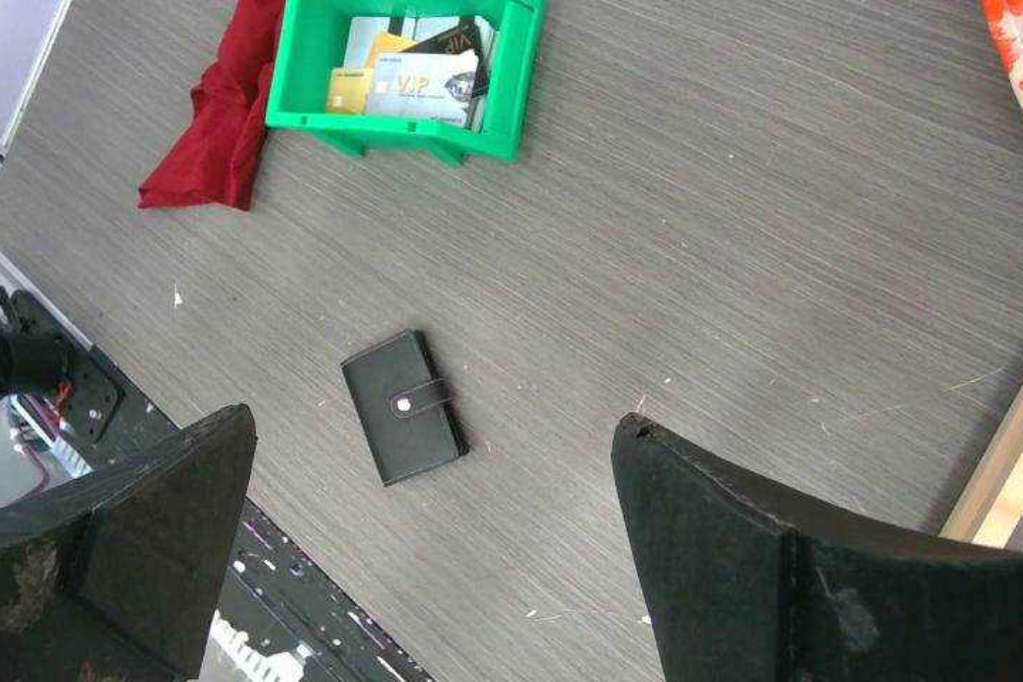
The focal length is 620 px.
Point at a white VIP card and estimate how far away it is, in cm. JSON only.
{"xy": [422, 81], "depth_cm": 46.3}
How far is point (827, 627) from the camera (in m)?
0.07
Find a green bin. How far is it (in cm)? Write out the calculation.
Pixel: (310, 121)
Endpoints: (273, 81), (529, 81)
Span in the image = 529 - 273 = 256 px
Real span ≈ 18.6 cm
Distance from the camera = focal length · real span / span in the image = 620 · 18.6 / 256 = 45.0 cm
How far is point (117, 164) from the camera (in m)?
0.62
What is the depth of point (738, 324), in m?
0.40
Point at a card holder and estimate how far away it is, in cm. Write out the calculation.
Pixel: (398, 387)
Endpoints: (382, 343), (428, 470)
Span in the image = √((428 - 382)² + (470 - 343)²) = 135 px
Real span ≈ 10.2 cm
Distance from the camera = focal length · real span / span in the image = 620 · 10.2 / 135 = 46.8 cm
